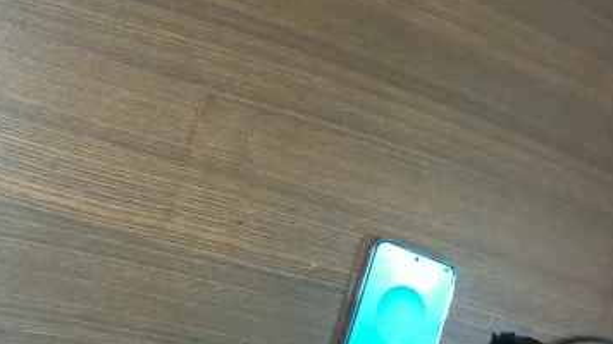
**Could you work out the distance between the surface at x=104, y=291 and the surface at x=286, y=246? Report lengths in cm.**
12.2 cm

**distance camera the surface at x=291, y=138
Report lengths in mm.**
388 mm

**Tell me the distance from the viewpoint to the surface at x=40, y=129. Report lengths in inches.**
12.6 in

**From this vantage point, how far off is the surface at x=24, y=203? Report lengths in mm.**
313 mm

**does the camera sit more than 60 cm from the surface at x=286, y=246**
No

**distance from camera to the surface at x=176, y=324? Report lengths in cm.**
34.5 cm

